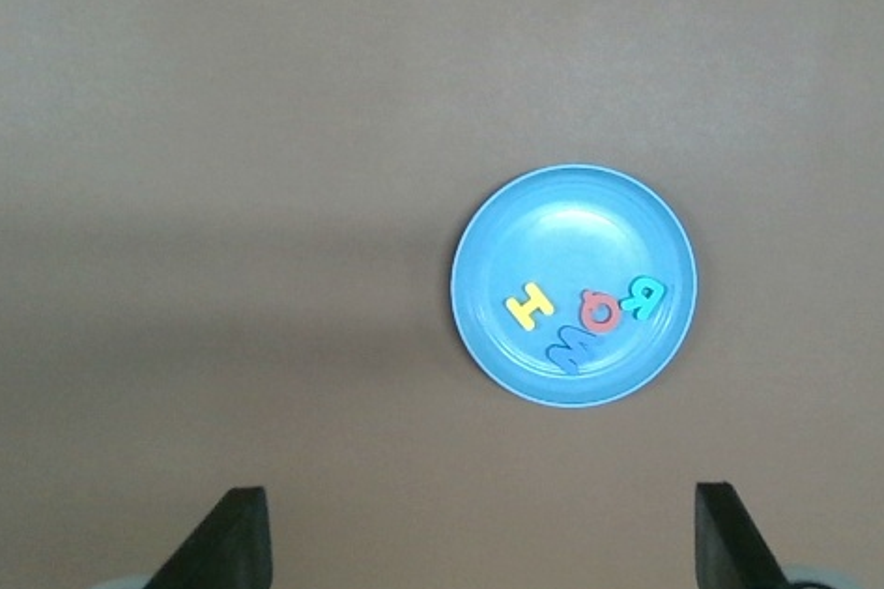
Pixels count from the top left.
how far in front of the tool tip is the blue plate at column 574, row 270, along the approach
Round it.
43 centimetres
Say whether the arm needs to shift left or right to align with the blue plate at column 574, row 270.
Right
